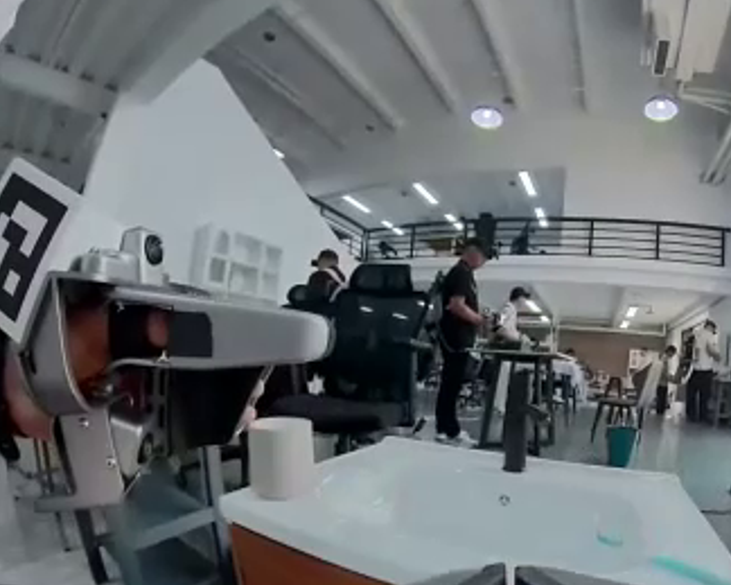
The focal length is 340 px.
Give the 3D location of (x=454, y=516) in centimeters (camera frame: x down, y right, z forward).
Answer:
(29.8, 10.1, 38.5)

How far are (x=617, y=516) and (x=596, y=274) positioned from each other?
6.702 m

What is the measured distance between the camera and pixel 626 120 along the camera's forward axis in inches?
230.58

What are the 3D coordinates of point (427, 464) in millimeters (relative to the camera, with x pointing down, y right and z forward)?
(320, 101, 586)

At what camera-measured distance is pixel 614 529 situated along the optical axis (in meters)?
0.275

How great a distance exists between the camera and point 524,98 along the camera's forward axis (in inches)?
261.78

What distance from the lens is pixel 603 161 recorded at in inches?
238.74

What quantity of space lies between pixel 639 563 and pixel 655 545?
0.183ft

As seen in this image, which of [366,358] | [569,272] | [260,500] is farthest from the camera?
[569,272]

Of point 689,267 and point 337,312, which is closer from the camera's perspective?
point 337,312

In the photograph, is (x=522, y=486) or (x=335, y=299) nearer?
(x=522, y=486)

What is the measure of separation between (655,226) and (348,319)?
6707 mm

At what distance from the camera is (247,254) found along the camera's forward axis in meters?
4.593

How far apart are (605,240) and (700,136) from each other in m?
3.268

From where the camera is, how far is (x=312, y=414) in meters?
1.393

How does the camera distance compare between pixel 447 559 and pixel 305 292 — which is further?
pixel 305 292

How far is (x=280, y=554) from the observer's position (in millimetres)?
366

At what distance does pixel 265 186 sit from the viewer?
4.961 m

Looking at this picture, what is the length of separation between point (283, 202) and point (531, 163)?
5.124 meters

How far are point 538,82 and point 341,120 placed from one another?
4618 mm

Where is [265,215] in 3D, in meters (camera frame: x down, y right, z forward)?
(-1.016, -1.332, 4.902)

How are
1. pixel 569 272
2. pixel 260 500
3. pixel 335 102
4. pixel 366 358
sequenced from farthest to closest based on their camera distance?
pixel 335 102
pixel 569 272
pixel 366 358
pixel 260 500

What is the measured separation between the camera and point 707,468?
1527mm
